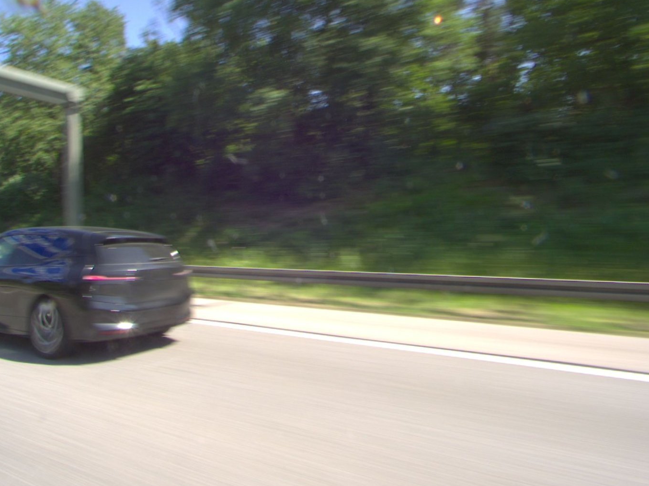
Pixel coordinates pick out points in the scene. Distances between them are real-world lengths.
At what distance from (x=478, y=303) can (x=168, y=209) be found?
17.0 meters

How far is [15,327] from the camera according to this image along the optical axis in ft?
19.8

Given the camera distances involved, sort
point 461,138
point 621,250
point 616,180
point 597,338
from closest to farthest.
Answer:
1. point 597,338
2. point 621,250
3. point 616,180
4. point 461,138

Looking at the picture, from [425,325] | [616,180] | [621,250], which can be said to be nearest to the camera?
[425,325]

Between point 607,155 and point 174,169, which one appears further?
point 174,169

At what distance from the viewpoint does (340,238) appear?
16437 mm

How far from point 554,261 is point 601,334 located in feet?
14.9

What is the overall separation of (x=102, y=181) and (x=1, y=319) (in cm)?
2453

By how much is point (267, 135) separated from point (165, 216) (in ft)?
21.2

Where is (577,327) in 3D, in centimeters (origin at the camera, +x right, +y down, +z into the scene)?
(425, 137, 838)

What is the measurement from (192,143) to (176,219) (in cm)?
555

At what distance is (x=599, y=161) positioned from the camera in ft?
50.5

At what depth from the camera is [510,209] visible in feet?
49.2

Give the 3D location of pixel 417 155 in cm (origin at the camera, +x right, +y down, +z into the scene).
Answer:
(394, -364, 2056)

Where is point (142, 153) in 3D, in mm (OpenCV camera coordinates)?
(-10503, -4955, 26175)

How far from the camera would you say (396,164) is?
779 inches

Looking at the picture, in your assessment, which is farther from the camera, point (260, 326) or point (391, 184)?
point (391, 184)

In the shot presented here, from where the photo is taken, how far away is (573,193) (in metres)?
14.7

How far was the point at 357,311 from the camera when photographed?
10.2 meters

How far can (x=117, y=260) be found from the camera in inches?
210

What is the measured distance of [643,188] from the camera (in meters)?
14.3

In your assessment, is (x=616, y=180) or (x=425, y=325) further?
(x=616, y=180)

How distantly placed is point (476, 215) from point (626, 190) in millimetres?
4048
